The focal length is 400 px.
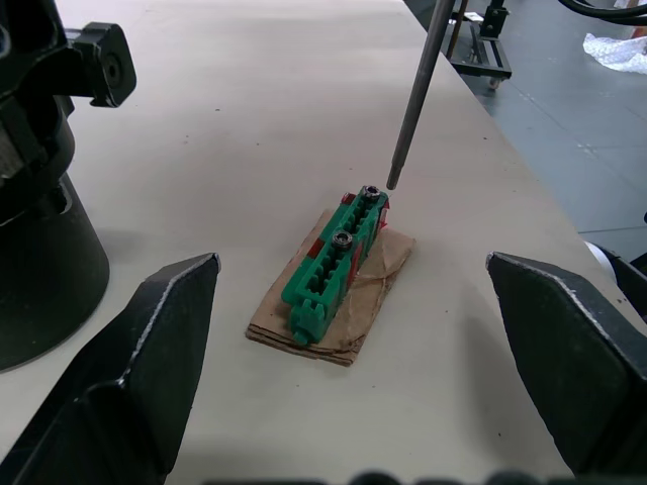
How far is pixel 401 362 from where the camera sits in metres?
0.097

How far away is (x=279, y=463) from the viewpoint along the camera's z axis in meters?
0.081

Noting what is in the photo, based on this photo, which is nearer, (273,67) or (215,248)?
(215,248)

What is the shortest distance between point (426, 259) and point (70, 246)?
9.4cm

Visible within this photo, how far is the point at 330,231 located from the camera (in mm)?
111

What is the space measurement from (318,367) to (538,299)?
0.165 ft

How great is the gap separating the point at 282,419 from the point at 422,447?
0.099 feet

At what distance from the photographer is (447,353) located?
3.91 inches

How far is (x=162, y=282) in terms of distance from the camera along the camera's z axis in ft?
0.255

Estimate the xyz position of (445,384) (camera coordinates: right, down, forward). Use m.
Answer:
(0.029, 0.034, 0.093)

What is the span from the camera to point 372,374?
9.5 cm

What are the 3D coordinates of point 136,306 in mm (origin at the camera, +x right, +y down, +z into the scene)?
(-32, 12, 70)

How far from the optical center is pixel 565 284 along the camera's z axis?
7.2 cm

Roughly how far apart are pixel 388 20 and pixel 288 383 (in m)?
0.269

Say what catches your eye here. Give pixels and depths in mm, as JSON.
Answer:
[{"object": "small green block", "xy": [333, 258], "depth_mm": 103}]

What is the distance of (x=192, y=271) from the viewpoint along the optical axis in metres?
0.086

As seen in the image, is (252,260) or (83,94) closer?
(83,94)

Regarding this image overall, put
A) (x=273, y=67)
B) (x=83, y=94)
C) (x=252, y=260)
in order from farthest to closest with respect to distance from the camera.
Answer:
(x=273, y=67) → (x=252, y=260) → (x=83, y=94)
